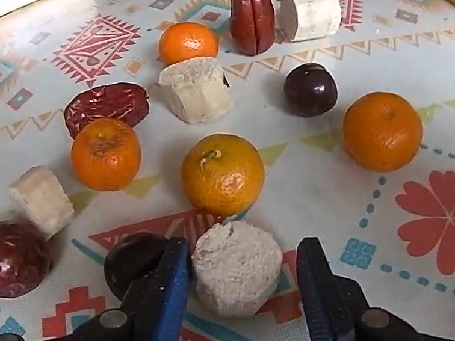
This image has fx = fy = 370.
Guess how far the orange @ <381, 124> is from the lens. In inches, please. Answer: 5.7 inches
Any idea how wide the tan crumbly puck @ <238, 260> is, in inches? Answer: 1.0 inches
Looking at this photo, what's the depth of the tan crumbly puck @ <238, 260>, in inches? Answer: 4.2 inches
Quick check: how far is the orange @ <381, 124> from the tan crumbly puck @ <238, 260>, in inches? Answer: 3.2 inches
